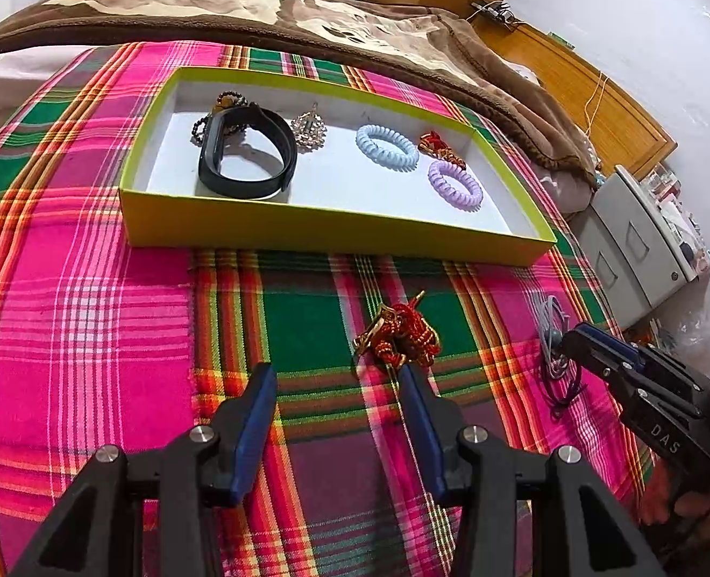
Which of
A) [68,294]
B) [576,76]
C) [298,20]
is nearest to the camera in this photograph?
[68,294]

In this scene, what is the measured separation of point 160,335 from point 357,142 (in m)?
0.195

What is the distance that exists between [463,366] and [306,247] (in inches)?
3.97

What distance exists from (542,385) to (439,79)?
552 millimetres

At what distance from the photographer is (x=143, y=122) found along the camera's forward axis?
127 millimetres

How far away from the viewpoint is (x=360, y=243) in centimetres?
16.4

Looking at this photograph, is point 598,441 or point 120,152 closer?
point 120,152

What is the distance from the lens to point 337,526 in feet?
0.326

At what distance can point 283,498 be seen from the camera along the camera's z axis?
0.099 meters

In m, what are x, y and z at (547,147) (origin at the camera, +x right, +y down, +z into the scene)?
(0.491, -0.351, 0.679)

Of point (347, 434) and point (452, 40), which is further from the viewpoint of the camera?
point (452, 40)

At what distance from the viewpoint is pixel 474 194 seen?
0.255 m

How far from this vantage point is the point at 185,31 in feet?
1.080

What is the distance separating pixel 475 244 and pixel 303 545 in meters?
0.177

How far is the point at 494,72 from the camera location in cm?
96.3

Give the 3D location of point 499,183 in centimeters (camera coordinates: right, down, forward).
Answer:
(13.2, -9.4, 26.9)

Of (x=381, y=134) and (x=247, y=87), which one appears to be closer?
(x=247, y=87)

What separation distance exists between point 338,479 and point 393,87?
408 mm

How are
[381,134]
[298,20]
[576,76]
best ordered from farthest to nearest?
[576,76], [298,20], [381,134]

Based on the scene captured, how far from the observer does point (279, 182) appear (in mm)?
163

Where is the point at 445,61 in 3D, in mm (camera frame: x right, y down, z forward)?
(346, -832, 975)

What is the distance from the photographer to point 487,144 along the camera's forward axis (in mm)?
277
